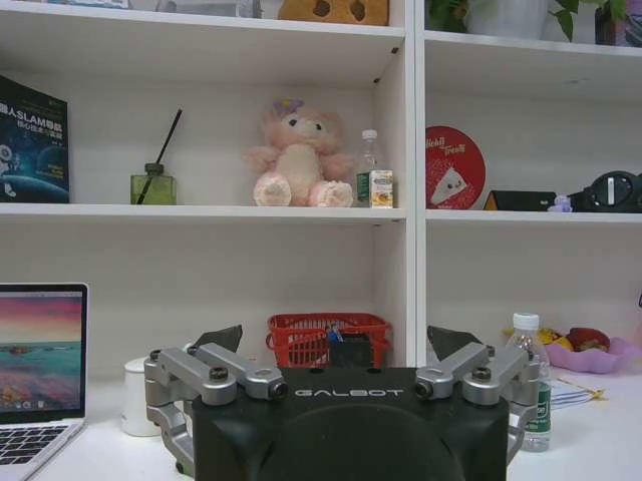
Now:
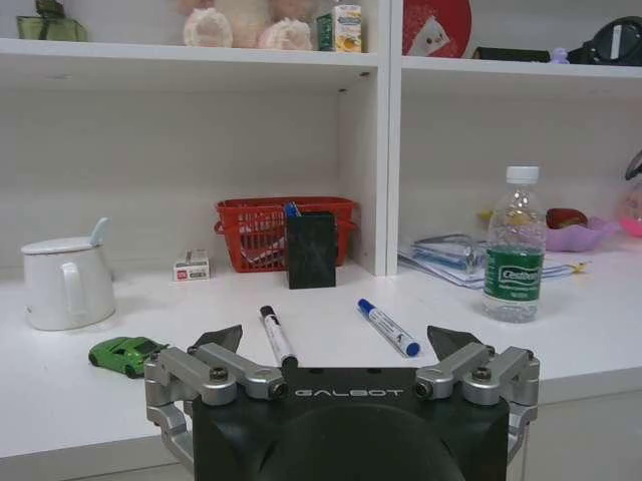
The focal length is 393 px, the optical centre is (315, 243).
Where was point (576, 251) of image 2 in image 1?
[599, 372]
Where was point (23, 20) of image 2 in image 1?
[135, 177]
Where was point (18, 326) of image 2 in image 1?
[112, 430]
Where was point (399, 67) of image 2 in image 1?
[424, 218]
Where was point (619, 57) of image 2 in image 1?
[615, 203]
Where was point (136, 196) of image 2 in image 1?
[200, 310]
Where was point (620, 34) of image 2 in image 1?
[613, 185]
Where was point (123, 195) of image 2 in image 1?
[190, 309]
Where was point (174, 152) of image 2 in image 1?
[234, 274]
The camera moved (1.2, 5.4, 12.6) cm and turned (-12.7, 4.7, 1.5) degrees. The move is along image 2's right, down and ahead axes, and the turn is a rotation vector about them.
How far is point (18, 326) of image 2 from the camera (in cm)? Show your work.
In image 1: (112, 430)
Lens distortion: small
With the camera's turn undone = (112, 430) rotated by (12.7, -4.7, -1.5) degrees = (91, 343)
Shift in x = 91 - 18 = 73 px
Pixels from centre = 91 - 315 = -224 px
Depth = (focal length × move right - pixels from centre × move ahead) / shift = (393 × 1.2 - (-224) × 12.6) / 73 = (471.6 - (-2822.4)) / 73 = 3294 / 73 = 45.1 cm
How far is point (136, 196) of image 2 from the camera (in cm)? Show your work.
In image 1: (200, 310)
Lens distortion: small
With the camera's turn undone = (200, 310) rotated by (12.7, -4.7, -1.5) degrees = (167, 226)
Shift in x = 167 - 136 = 31 px
Pixels from centre = 167 - 315 = -148 px
Depth = (focal length × move right - pixels from centre × move ahead) / shift = (393 × 1.2 - (-148) × 12.6) / 31 = (471.6 - (-1864.8)) / 31 = 2336.4 / 31 = 75.4 cm
